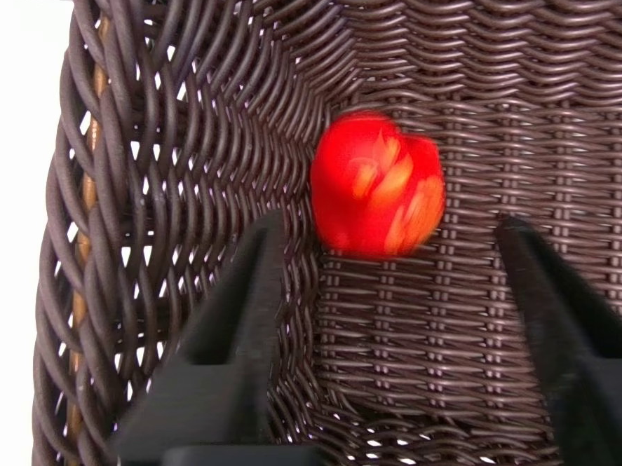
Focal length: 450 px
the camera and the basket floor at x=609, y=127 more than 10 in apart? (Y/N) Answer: N.
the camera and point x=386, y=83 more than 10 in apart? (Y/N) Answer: N.
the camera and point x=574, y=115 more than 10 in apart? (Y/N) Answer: N.
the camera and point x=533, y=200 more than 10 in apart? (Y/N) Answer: N.
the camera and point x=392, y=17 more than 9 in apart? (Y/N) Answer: N.
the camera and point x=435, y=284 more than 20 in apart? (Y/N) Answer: N.
